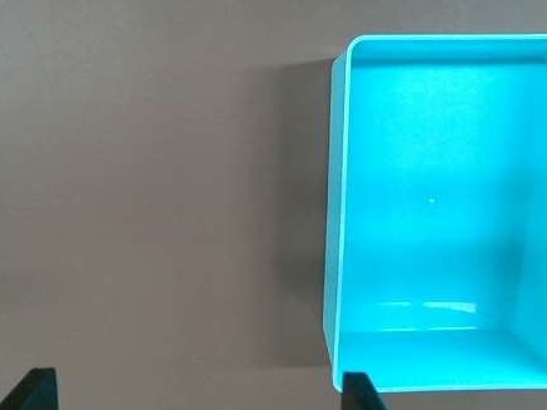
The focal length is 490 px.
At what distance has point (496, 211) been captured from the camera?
54.0 cm

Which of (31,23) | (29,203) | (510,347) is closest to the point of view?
(31,23)

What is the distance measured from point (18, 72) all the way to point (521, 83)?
20.04 inches

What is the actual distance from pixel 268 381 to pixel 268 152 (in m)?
0.268

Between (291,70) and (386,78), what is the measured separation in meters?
0.096

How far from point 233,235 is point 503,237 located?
296mm

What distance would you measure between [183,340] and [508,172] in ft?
1.309

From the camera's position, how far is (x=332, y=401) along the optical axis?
1.901 ft

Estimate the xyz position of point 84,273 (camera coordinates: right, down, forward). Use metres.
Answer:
(-0.207, 0.076, 0.516)

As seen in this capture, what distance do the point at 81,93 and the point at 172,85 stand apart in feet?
0.300

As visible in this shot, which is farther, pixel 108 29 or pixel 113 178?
pixel 113 178

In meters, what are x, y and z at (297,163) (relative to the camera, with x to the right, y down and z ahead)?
(0.024, -0.043, 0.511)

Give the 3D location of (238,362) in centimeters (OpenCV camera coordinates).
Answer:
(-4.1, 18.2, 55.7)

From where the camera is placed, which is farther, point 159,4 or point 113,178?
point 113,178

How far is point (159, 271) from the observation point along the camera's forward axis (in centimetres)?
52.4

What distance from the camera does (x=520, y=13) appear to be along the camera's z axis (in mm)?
498

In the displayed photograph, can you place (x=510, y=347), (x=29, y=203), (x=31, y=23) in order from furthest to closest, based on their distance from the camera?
(x=510, y=347), (x=29, y=203), (x=31, y=23)

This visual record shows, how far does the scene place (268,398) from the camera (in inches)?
22.49

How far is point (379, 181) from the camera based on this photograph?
20.52 inches

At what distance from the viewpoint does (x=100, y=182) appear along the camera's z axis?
0.496 m

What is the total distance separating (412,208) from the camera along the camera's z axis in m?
0.531

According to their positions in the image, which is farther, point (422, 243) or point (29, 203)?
point (422, 243)

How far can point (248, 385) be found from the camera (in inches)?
22.25
